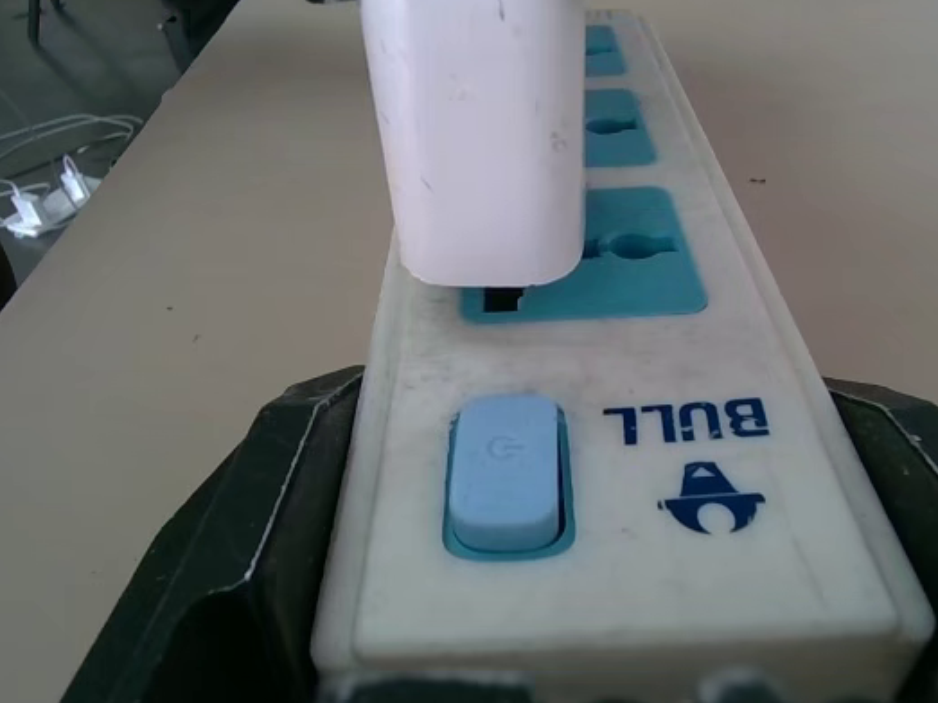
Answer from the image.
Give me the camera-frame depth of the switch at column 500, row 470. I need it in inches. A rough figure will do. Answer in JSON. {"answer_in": 3}
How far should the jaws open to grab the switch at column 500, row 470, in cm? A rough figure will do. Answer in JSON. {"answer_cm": 1}
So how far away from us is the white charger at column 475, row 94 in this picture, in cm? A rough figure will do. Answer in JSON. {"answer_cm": 7}
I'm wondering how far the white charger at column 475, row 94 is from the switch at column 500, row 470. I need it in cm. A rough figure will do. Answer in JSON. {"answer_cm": 4}
